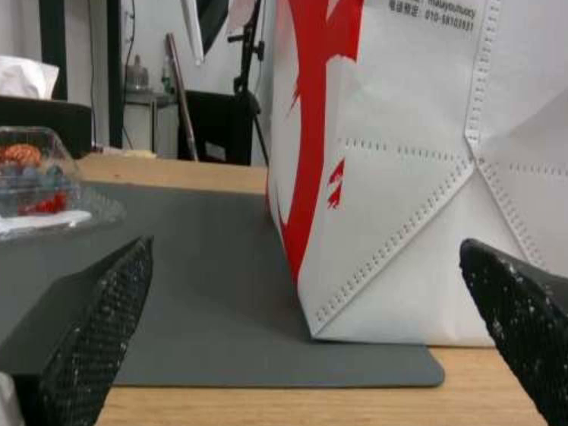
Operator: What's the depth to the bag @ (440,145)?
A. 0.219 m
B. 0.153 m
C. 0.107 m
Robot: A
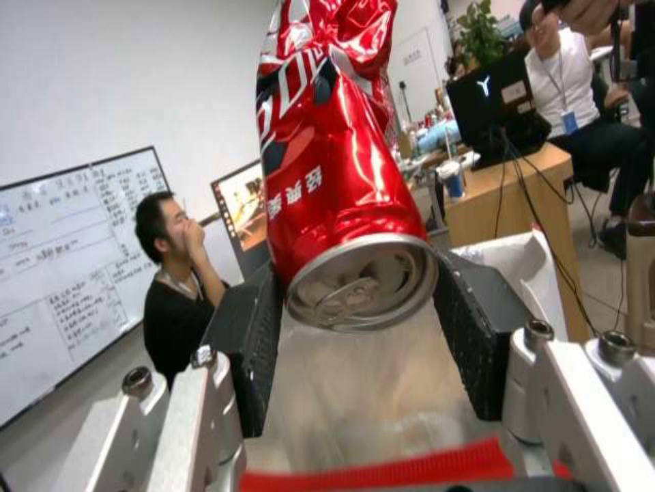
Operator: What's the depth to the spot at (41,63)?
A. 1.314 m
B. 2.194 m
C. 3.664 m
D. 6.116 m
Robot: B
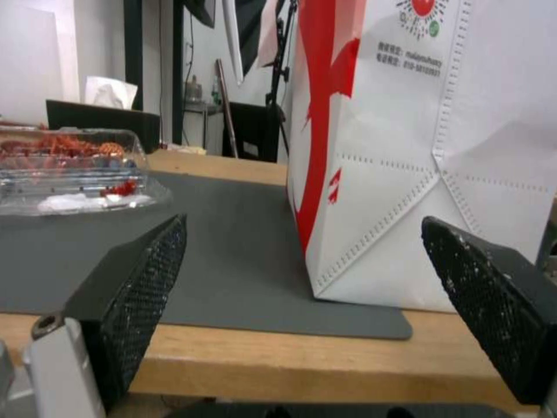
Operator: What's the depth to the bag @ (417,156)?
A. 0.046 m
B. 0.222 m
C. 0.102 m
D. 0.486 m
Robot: B
